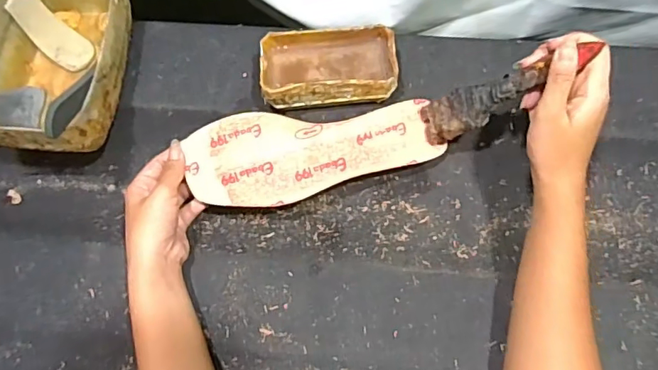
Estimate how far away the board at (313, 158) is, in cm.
47.0
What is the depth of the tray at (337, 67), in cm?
49.5
